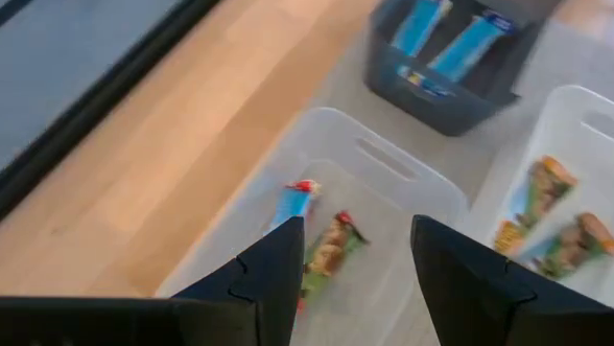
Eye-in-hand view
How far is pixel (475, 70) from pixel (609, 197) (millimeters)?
~180 mm.
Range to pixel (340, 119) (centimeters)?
~25.7 cm.
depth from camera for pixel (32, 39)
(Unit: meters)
~1.298 m.
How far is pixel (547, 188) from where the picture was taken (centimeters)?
~30.6 cm.
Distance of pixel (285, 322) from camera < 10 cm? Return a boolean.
True
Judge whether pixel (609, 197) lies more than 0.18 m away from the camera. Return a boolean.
True
